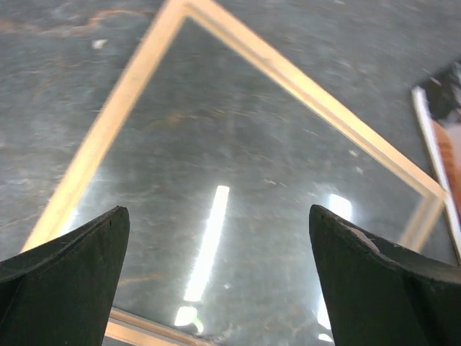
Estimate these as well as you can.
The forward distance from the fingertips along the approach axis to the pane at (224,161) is 14.6 centimetres.
